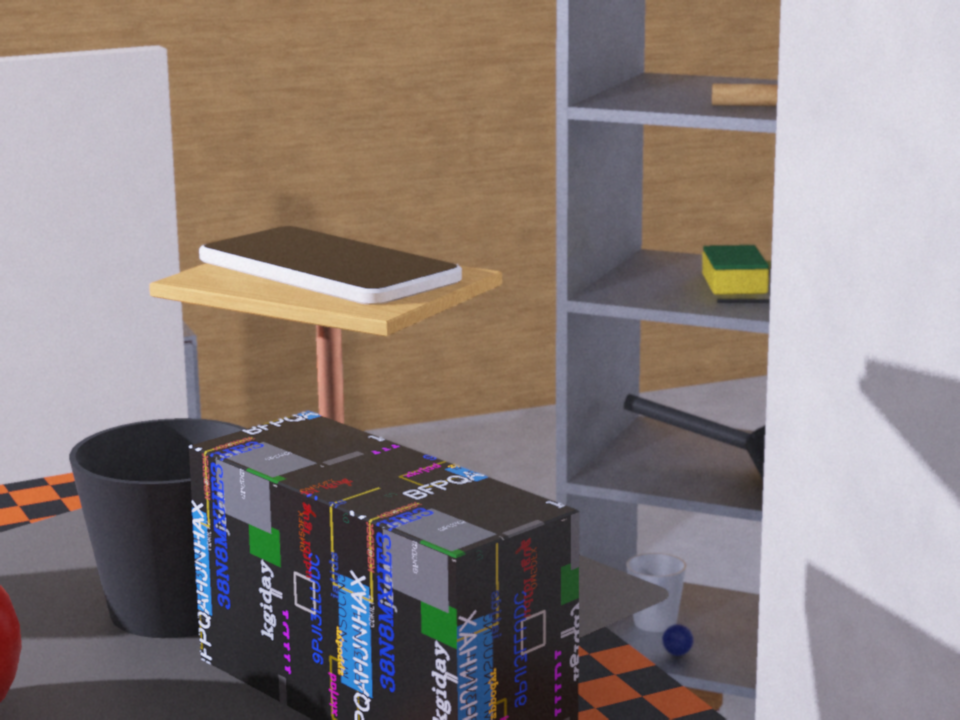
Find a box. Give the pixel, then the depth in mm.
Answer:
(381, 578), 764 mm

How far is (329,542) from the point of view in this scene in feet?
2.575

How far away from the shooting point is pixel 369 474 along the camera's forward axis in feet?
2.658

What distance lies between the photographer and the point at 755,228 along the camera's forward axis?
4.227 m

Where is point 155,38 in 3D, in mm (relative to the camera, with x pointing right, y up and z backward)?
(-609, 603, -3632)

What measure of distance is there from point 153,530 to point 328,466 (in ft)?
0.342

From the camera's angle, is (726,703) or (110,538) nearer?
(110,538)

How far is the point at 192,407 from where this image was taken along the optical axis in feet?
7.345

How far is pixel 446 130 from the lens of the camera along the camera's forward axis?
3.898 meters

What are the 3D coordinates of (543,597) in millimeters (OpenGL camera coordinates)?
(25, -94, -767)

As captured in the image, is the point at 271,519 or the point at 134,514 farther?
the point at 134,514

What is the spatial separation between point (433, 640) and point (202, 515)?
152 mm

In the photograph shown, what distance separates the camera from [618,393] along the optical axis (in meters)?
2.534

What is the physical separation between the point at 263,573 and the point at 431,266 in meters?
0.237

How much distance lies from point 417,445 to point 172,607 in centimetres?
303.5

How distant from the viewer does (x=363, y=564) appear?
2.530 feet

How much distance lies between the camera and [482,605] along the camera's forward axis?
743 mm

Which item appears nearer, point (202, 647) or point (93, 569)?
point (202, 647)
